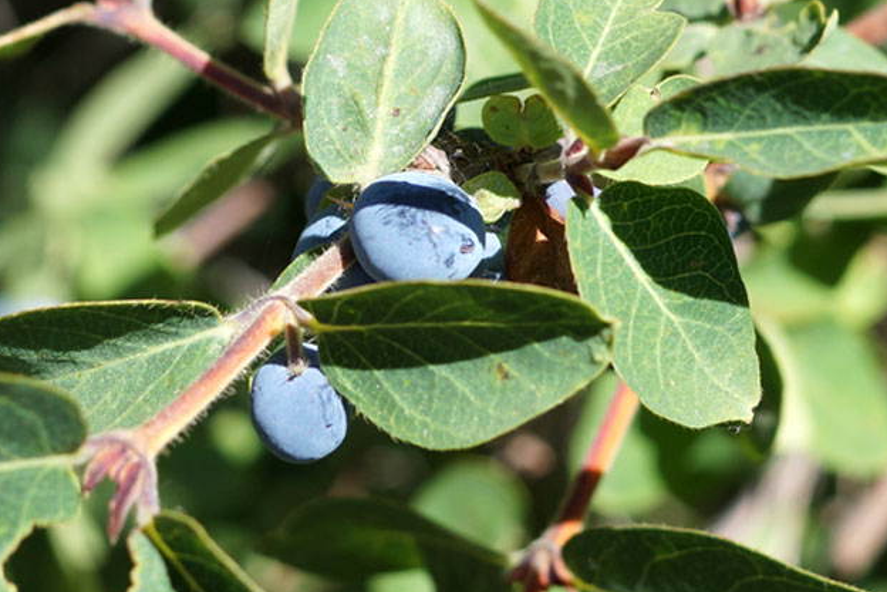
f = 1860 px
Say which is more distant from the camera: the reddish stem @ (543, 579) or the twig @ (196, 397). The reddish stem
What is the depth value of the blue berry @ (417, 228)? 13.9 cm
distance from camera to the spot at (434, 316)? 13.5 cm
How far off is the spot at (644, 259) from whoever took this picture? 14.6 cm
